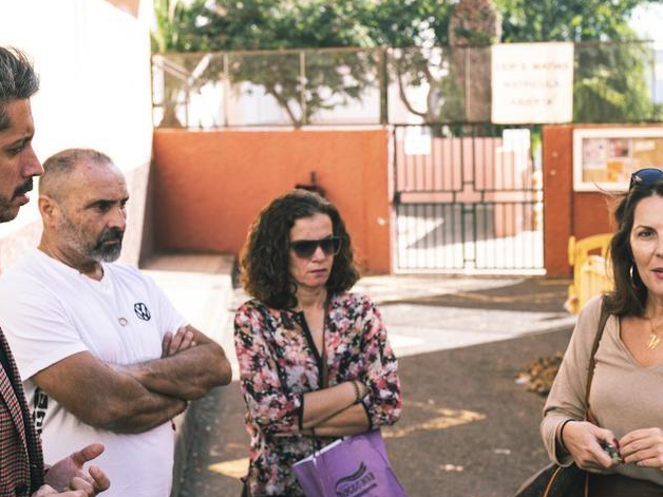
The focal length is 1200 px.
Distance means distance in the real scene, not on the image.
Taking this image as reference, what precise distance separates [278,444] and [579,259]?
7.80 meters

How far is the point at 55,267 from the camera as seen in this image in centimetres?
346

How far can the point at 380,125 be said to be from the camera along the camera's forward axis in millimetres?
17185

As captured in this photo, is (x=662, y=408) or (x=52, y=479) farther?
(x=662, y=408)

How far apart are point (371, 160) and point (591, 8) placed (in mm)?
20159

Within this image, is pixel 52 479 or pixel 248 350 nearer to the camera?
pixel 52 479

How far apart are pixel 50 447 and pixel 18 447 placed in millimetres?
1036

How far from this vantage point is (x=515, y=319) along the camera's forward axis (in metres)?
12.8

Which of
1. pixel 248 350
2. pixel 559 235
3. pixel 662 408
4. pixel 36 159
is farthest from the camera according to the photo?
pixel 559 235

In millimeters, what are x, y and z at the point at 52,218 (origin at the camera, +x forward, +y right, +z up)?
(3511, -827, 87)

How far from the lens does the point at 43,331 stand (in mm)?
3281

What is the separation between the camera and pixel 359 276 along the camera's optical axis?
4.41m

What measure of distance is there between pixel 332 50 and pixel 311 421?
1395 centimetres

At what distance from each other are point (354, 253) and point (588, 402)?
1156 mm

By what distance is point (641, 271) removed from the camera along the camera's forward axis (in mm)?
3510

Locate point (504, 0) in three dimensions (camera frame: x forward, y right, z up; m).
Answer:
(33.17, 4.75, 6.84)

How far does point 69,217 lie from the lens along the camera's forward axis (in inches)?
137

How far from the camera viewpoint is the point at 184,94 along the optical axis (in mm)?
17898

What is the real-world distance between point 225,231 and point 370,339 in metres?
13.5

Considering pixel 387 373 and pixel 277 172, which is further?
pixel 277 172

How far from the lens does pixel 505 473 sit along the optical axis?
287 inches

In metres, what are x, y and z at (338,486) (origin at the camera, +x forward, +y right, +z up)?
(3.77, 0.02, -0.75)

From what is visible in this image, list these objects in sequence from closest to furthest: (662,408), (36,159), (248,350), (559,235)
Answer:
(36,159), (662,408), (248,350), (559,235)
